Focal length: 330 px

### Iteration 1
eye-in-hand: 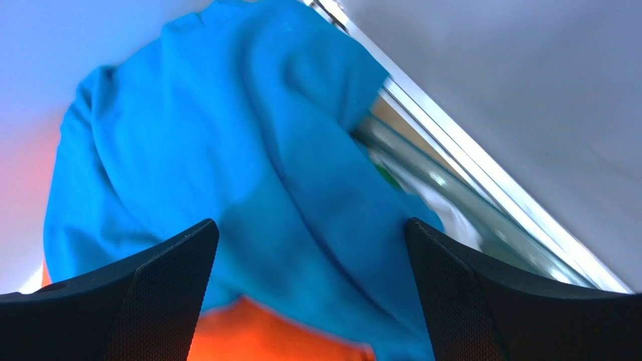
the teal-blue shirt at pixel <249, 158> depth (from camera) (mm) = 160
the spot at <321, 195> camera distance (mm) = 156
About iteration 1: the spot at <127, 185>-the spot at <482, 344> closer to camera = spot at <482, 344>
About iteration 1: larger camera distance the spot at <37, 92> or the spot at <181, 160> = spot at <37, 92>

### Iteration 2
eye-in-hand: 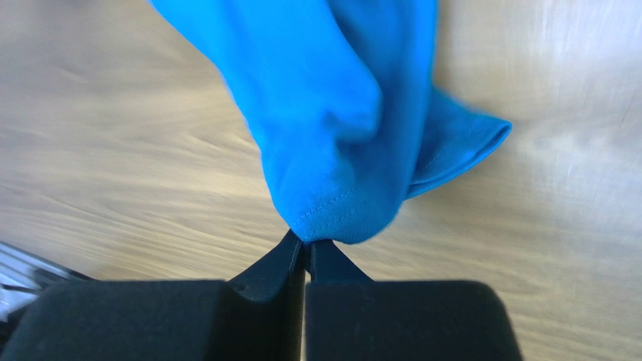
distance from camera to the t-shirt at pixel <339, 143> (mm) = 152
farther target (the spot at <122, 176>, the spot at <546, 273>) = spot at <122, 176>
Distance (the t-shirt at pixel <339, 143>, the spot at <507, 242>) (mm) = 99

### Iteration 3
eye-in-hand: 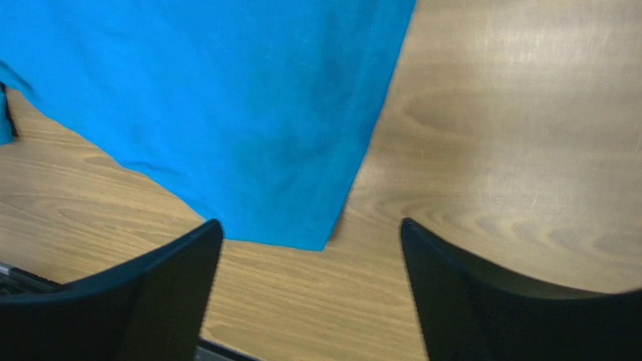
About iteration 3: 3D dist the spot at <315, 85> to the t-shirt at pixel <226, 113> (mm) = 77
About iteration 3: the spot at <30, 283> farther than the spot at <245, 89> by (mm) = 198
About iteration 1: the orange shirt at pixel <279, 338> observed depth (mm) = 167
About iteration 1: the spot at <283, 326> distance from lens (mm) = 170
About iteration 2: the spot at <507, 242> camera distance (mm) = 164
